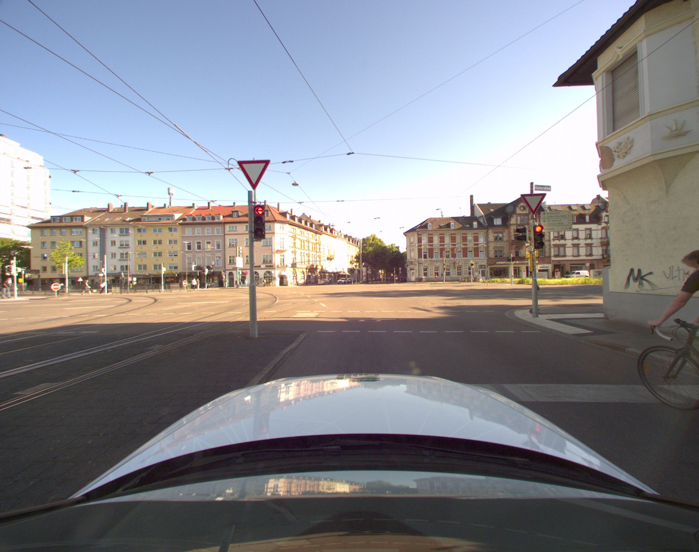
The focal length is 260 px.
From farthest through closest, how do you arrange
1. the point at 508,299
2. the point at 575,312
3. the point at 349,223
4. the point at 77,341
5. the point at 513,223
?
the point at 513,223
the point at 349,223
the point at 508,299
the point at 575,312
the point at 77,341

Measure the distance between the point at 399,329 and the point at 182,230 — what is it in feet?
216

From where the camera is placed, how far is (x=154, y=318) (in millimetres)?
9768

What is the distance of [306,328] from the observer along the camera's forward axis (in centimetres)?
740

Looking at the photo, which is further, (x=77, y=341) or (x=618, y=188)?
(x=618, y=188)

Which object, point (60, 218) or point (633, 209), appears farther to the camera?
point (60, 218)

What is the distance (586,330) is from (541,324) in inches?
45.1

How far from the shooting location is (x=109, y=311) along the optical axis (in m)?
12.5

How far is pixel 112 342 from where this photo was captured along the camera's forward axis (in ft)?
19.9

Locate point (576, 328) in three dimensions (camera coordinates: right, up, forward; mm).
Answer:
(5963, -1433, 7032)

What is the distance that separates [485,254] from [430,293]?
1756 inches

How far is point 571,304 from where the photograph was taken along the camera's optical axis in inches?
489

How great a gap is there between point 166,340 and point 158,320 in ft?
13.9

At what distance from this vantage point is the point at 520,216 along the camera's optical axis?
5977 centimetres

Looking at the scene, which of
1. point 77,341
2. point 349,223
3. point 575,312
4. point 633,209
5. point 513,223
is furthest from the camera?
point 513,223

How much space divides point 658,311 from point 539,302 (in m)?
12.4

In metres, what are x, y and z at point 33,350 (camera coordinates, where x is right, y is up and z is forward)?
(-6.46, -1.52, 5.26)

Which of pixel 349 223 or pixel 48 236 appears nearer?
pixel 349 223

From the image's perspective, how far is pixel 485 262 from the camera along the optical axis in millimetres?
57182

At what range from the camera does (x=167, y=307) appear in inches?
525

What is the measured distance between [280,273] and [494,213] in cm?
4959

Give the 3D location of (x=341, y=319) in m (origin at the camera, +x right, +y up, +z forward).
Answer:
(-0.45, -1.50, 8.79)

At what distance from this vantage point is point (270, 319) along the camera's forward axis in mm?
8937
